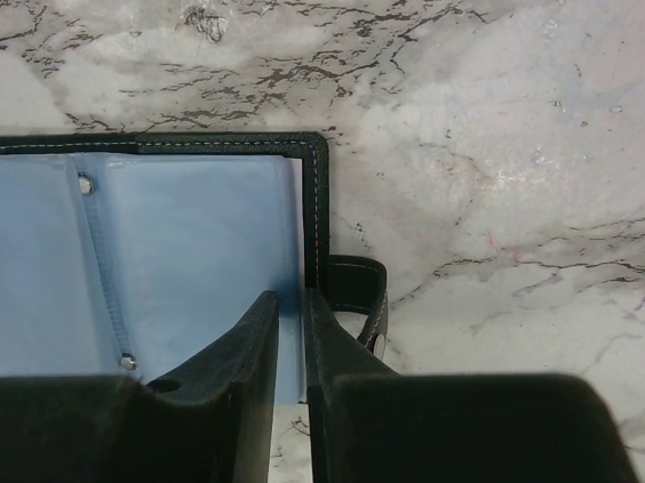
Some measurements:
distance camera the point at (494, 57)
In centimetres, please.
The depth is 12.0 centimetres.
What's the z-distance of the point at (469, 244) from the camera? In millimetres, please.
Approximately 144 millimetres.
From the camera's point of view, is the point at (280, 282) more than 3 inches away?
Yes.
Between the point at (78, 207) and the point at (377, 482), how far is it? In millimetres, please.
Looks like 141 millimetres.
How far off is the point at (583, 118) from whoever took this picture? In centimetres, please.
The camera is 12.5 centimetres from the point at (583, 118).
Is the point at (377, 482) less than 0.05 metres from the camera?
Yes.
